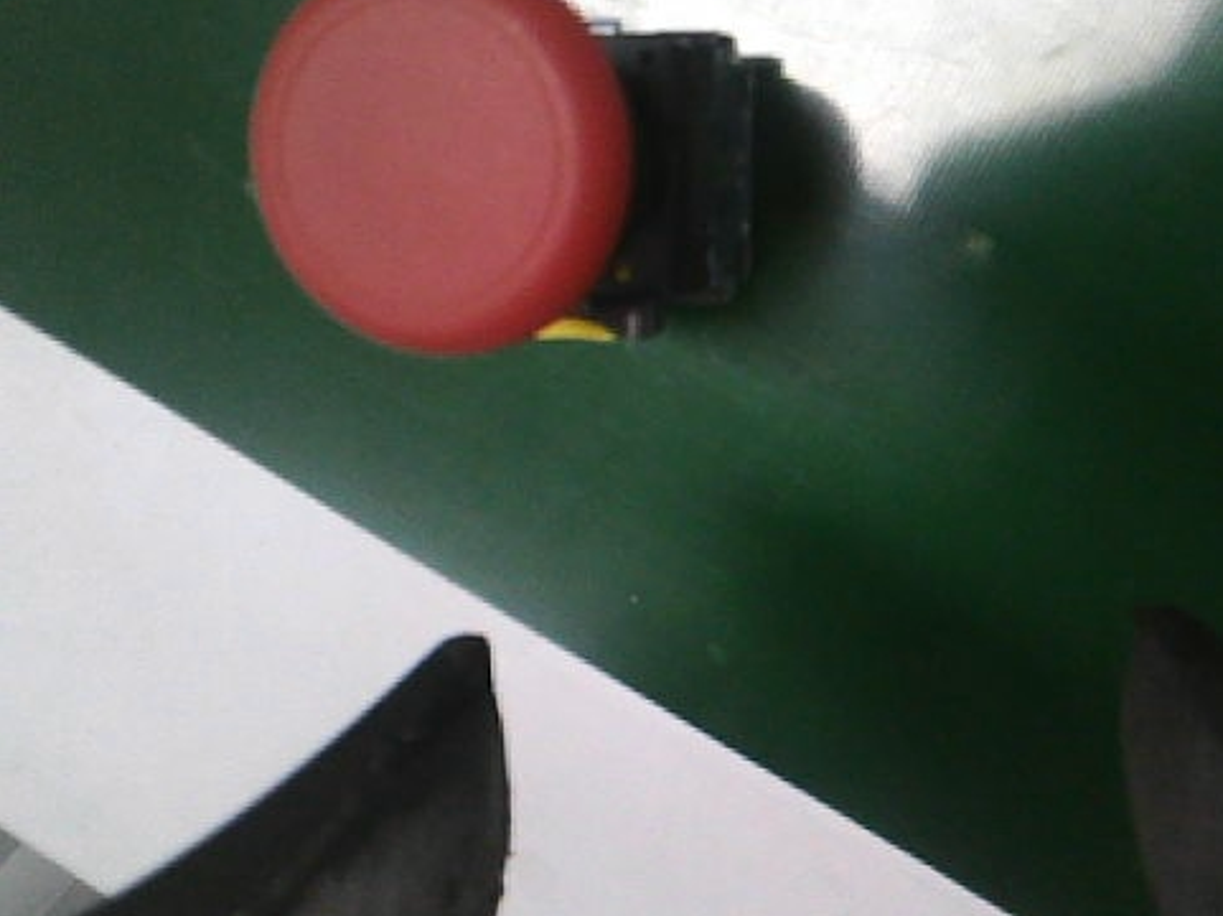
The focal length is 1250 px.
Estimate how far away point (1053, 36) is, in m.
0.177
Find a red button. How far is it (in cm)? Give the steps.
Pixel: (438, 125)
Edges: (252, 150), (629, 150)
Size in pixels = 629 - 252 = 377 px
Actual size ~ 2.9 cm
Depth = focal length * actual size / size in pixels = 1250 * 2.9 / 377 = 9.6 cm
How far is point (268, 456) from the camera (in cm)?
21.1
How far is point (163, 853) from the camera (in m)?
0.310
